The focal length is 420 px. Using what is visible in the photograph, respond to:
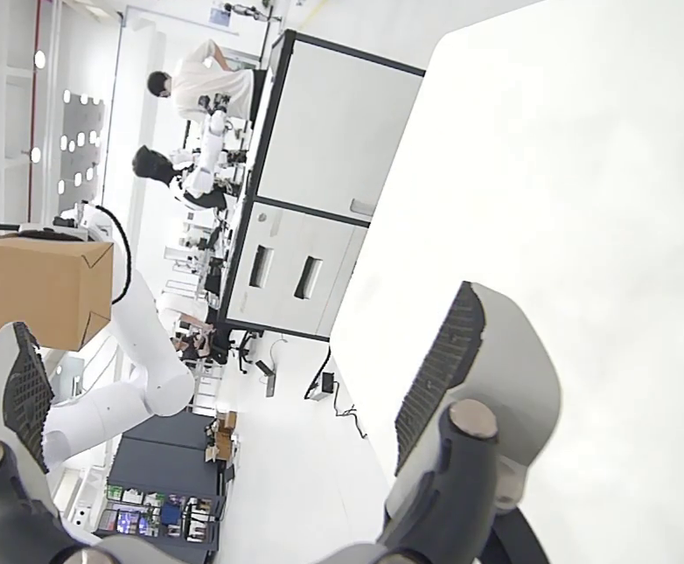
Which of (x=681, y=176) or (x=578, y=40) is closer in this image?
(x=681, y=176)

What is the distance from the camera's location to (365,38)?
3391 mm

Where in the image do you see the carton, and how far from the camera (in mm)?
[36, 288], 269 mm

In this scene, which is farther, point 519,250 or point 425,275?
point 425,275

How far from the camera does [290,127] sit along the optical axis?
999mm

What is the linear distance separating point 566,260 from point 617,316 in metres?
0.07

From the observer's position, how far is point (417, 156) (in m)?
0.71

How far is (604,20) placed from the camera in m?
0.42

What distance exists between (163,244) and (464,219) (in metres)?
6.20

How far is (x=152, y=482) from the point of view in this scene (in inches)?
174.16

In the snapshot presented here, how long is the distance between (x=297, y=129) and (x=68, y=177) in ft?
21.02

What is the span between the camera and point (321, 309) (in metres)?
1.24

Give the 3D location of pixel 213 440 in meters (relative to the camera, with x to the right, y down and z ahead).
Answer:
(-1.605, 1.951, 4.912)

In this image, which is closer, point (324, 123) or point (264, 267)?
point (324, 123)

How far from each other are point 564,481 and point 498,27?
538 mm

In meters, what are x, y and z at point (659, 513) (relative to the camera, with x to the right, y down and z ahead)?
(0.199, 0.145, 0.284)

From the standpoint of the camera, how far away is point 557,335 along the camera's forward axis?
1.300ft

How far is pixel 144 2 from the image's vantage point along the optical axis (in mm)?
5751
